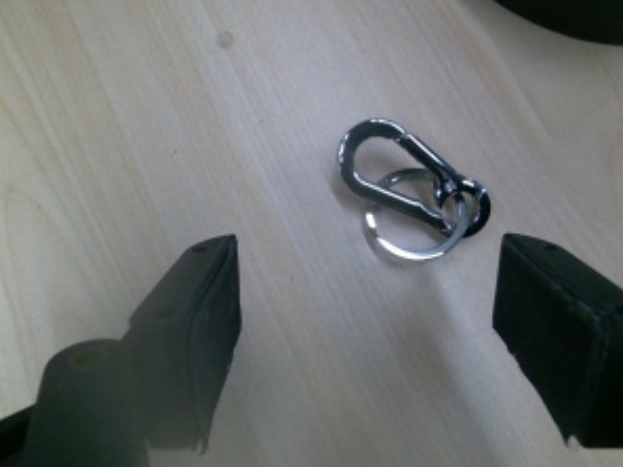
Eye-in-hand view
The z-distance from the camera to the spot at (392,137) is 14 cm.
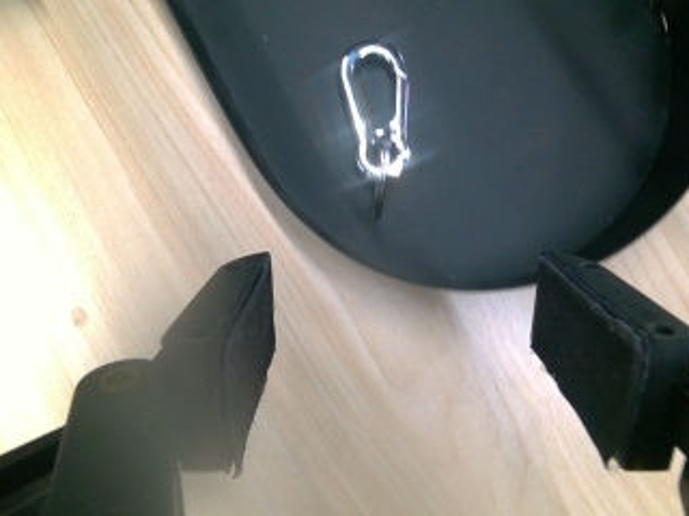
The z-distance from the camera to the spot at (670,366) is 7 cm.
